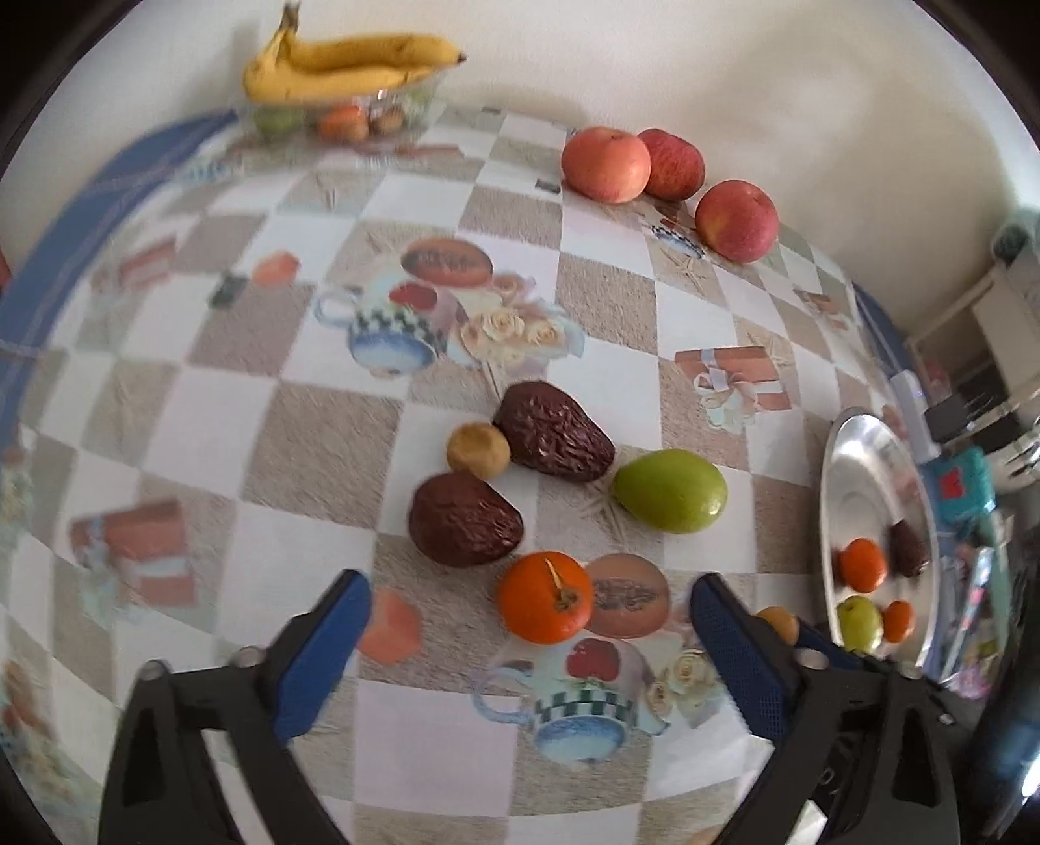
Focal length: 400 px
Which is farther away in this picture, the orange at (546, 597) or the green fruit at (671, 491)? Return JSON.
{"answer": "green fruit"}
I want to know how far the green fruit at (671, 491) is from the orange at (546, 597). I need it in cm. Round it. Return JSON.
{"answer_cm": 7}
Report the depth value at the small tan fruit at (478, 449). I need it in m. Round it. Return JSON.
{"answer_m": 0.15}
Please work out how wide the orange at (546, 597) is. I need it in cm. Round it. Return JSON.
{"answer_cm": 4}
